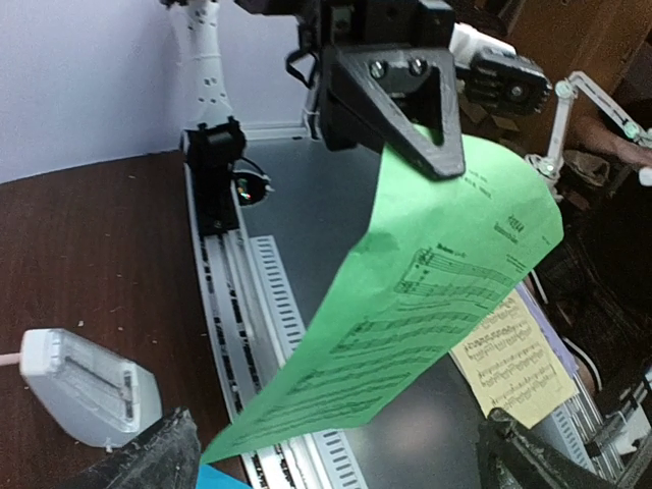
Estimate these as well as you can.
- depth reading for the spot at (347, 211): 24.7 inches
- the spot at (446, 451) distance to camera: 15.4 inches
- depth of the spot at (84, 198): 20.2 inches
